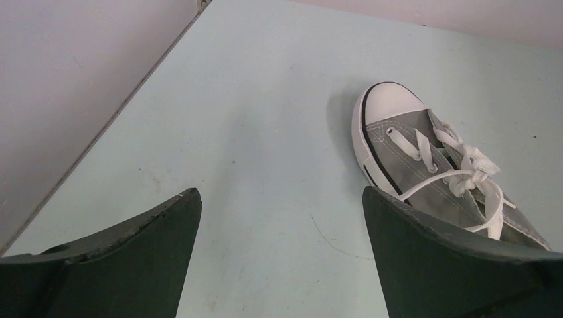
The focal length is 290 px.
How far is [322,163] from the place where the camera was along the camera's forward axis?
0.291 meters

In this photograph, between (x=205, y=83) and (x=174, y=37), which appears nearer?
(x=205, y=83)

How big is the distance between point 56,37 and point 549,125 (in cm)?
54.3

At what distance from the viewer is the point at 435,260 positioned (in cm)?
7.8

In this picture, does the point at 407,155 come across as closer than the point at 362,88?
Yes

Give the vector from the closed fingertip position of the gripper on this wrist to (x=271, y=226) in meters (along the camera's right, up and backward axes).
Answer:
(-0.008, -0.041, -0.101)

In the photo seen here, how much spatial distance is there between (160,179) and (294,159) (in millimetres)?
131

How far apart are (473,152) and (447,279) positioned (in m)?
0.199

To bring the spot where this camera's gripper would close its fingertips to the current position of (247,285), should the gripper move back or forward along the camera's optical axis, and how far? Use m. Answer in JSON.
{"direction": "forward", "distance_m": 0.072}

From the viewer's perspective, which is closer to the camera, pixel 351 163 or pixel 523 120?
pixel 351 163

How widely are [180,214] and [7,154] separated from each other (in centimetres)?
22.8

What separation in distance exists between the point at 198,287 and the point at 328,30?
0.388 m

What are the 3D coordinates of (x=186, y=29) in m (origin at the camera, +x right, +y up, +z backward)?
(-0.146, 0.196, -0.425)

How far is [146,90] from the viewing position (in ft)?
1.107

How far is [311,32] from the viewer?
1.399 feet

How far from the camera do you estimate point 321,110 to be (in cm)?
33.4

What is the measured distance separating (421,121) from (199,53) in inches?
11.38

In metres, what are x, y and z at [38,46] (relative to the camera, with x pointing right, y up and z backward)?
(-0.213, 0.099, -0.246)

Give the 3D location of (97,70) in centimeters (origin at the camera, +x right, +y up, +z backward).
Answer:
(-20.6, 9.9, -31.3)

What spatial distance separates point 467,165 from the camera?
0.688ft

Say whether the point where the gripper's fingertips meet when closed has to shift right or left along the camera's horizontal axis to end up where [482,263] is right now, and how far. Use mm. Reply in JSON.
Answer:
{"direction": "right", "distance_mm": 45}

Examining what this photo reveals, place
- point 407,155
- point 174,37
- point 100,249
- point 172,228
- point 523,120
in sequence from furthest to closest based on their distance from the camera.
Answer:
point 174,37
point 523,120
point 407,155
point 172,228
point 100,249

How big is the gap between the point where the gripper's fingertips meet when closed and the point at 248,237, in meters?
0.109

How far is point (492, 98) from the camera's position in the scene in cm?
36.6

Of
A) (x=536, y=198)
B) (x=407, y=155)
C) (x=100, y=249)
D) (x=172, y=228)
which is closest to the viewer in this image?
(x=100, y=249)

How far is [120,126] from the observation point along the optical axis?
0.305 m

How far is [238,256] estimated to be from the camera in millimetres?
234
